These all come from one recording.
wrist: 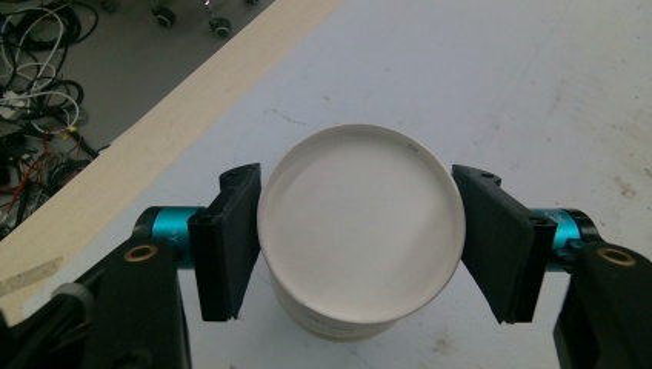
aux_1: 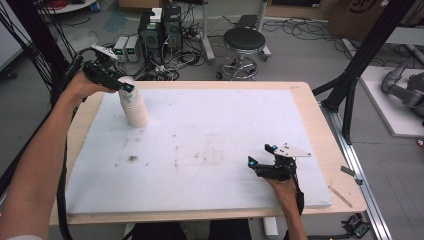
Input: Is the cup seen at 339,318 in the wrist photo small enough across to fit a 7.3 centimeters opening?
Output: Yes
